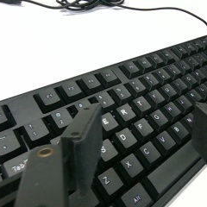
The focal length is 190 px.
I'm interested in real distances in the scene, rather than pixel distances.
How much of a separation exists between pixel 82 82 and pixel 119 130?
2.13 inches

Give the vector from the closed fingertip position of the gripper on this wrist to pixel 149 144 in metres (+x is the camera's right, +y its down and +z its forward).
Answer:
(0.009, 0.025, 0.034)

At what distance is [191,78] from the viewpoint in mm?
199

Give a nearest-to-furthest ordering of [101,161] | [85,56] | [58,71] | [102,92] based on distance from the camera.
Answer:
1. [101,161]
2. [102,92]
3. [58,71]
4. [85,56]

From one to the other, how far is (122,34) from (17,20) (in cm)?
12.9

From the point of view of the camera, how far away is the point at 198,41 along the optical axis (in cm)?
25.0

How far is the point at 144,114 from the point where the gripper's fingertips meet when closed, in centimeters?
5.4

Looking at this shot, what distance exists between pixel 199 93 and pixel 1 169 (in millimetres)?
186

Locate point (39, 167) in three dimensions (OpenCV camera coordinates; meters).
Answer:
(-0.019, 0.020, 0.061)

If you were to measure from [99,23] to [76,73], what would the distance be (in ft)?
0.35

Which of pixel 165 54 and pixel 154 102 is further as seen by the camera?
pixel 165 54

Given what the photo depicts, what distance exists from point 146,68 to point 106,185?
4.83 inches

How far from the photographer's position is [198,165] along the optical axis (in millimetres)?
146

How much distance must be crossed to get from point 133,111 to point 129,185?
0.06 m

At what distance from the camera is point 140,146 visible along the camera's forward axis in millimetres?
146

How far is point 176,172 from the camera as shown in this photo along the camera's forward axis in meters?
0.14

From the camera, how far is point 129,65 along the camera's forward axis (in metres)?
0.19

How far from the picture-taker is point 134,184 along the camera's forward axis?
0.13 meters

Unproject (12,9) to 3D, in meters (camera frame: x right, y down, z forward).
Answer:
(-0.111, -0.117, 0.251)

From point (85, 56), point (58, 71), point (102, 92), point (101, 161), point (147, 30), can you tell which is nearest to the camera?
point (101, 161)

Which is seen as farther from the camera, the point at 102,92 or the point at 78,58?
the point at 78,58

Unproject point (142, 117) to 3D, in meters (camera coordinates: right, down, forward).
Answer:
(0.035, 0.013, 0.163)

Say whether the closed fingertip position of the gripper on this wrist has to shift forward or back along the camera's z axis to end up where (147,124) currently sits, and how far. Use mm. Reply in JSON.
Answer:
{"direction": "forward", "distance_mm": 44}

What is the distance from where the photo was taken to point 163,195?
0.13 meters

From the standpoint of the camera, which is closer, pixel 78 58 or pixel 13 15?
pixel 78 58

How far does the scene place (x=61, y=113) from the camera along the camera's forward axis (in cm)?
14.8

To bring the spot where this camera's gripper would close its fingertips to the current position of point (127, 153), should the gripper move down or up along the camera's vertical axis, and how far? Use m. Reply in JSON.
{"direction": "down", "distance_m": 0.030}
